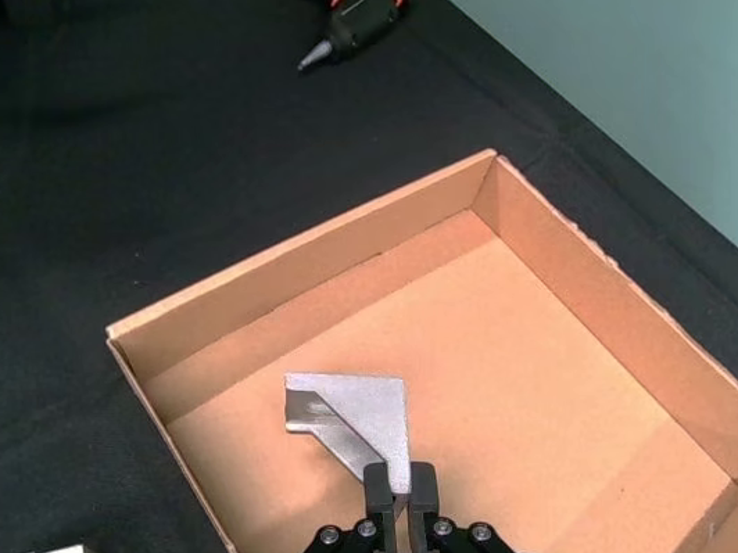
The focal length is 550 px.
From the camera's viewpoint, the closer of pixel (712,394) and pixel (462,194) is pixel (712,394).
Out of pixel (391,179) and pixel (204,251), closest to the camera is pixel (204,251).
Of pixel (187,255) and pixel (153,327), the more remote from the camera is pixel (187,255).
